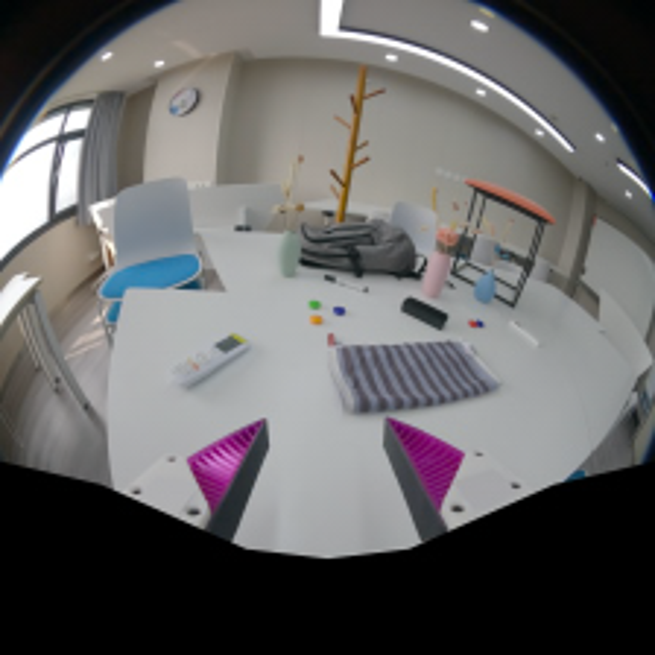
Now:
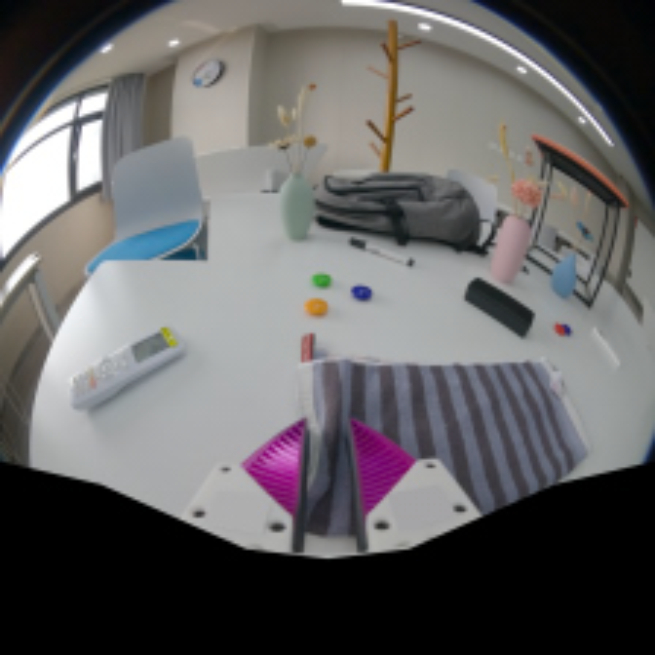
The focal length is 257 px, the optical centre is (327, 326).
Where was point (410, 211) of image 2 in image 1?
[365, 253]
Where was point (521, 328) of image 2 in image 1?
[439, 325]
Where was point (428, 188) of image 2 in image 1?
[377, 234]
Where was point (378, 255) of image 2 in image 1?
[344, 286]
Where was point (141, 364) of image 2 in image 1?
[227, 354]
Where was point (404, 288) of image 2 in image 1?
[364, 306]
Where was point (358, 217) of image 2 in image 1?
[328, 259]
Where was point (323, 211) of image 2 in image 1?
[304, 255]
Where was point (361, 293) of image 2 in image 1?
[338, 311]
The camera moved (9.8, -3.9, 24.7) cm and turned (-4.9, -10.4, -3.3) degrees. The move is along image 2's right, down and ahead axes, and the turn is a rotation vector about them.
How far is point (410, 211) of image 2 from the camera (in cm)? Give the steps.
Match in image 1: (365, 253)
Lens distortion: too large to triangulate
Depth by eye ~ 51.1 cm
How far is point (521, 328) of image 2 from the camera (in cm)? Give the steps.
Match in image 1: (439, 325)
Lens distortion: too large to triangulate
Depth by eye ~ 31.0 cm
